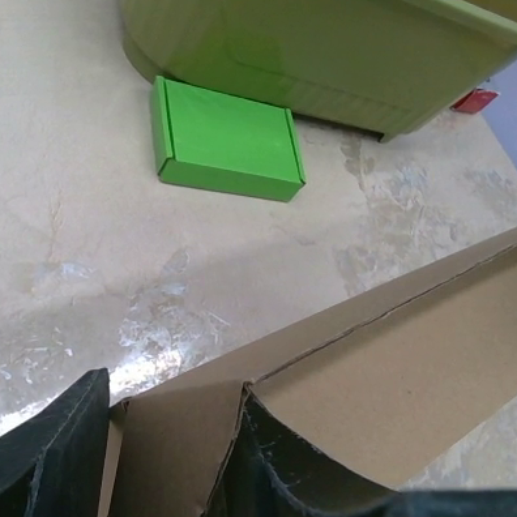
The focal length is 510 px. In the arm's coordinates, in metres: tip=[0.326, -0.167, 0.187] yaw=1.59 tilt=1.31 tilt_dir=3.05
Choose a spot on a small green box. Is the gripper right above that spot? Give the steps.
Small green box: at (219, 142)
Spot straight below the gripper: (57, 462)
Offset right in the image ≈ 0.097 m
Offset up in the image ≈ 0.249 m
Image right, in the arm's axes = (cos(yaw), sin(yaw)) = (cos(1.59), sin(1.59)) = (-0.019, 1.000)
Image up, in the arm's axes = (-sin(yaw), cos(yaw)) = (-1.000, -0.019)
Move = offset right × image right + offset up × image up = 0.097 × (-0.019, 1.000) + 0.249 × (-1.000, -0.019) = (-0.251, 0.092) m
New position = tip + move = (0.326, -0.167) + (-0.251, 0.092) = (0.075, -0.075) m
Distance to move = √((-0.251)² + 0.092²) = 0.267 m
Lined up (within 0.02 m)? 0.267 ≥ 0.02, so no
